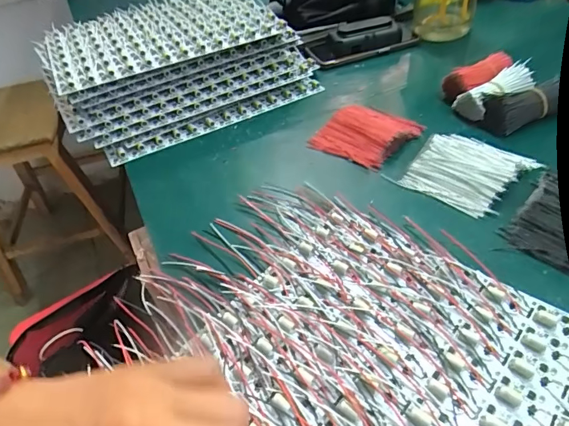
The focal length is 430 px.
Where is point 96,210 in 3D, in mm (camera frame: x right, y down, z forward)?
(-516, -7, 1185)

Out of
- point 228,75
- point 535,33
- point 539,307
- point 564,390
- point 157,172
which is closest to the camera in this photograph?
point 564,390

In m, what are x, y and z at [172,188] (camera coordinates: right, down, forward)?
(-0.123, -0.027, 0.474)

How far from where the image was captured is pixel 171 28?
592 millimetres

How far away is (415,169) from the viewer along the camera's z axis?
426mm

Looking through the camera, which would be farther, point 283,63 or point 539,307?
point 283,63

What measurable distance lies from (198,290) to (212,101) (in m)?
0.287

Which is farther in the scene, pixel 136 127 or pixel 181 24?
pixel 181 24

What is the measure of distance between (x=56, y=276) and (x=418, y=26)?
1.136m

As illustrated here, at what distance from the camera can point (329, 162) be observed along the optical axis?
0.464 metres

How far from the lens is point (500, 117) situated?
1.481ft

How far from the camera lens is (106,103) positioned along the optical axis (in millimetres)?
503

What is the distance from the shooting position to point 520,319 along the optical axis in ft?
0.991

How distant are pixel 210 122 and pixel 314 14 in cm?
29.9

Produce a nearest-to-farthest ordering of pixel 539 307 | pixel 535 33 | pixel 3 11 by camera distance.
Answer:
pixel 539 307, pixel 535 33, pixel 3 11

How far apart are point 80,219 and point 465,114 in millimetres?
1436

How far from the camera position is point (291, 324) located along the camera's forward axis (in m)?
0.310

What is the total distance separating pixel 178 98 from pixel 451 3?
44.3cm

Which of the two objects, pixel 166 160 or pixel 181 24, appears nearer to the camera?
pixel 166 160

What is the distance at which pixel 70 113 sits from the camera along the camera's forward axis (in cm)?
51.8

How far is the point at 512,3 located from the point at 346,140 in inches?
17.86

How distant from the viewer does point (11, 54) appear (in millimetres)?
1220

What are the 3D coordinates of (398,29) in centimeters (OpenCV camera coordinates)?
(16.6, -26.7, 62.6)
